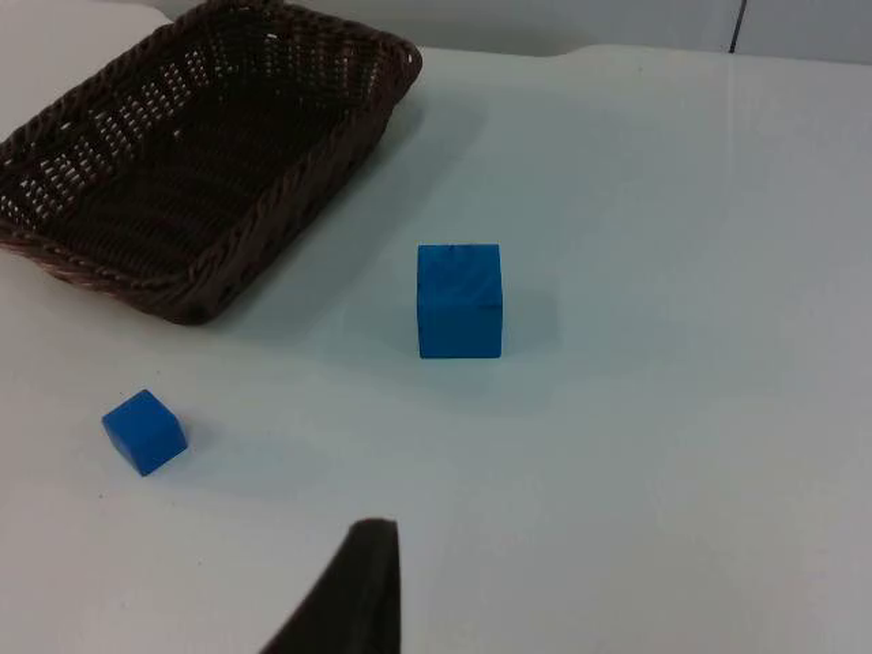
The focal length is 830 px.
Based on the photo, the length of the large blue block is estimated at 6.8 cm.
From the lens, the large blue block is about 46.8 cm away.
Measured across, the large blue block comes to 4.8 cm.
